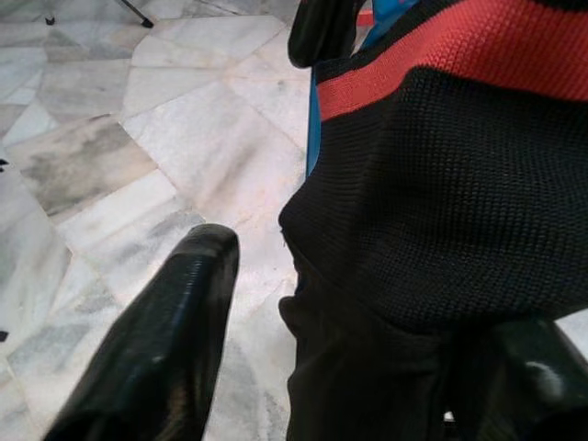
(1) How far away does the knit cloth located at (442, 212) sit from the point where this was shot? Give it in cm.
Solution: 6.9 cm
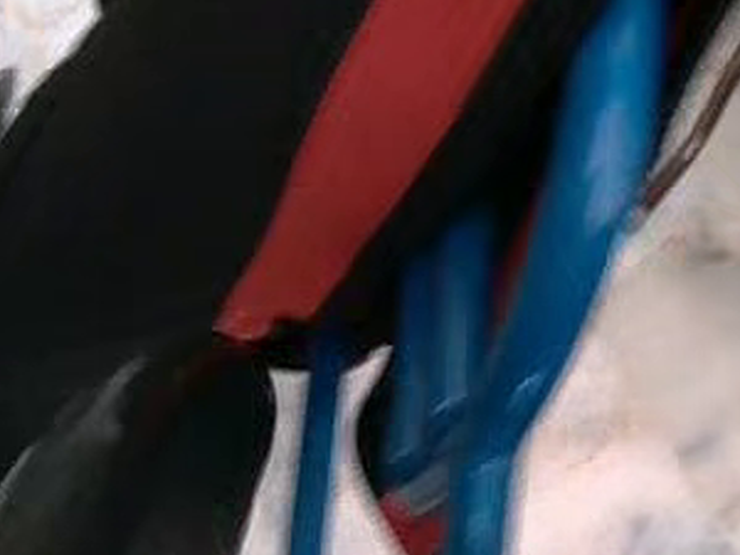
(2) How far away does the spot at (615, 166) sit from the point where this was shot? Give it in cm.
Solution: 9.1 cm
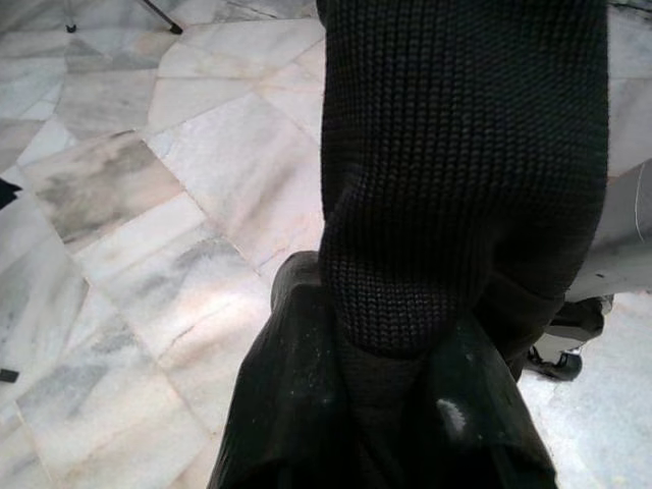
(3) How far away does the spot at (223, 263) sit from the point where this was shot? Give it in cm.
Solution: 89.6 cm
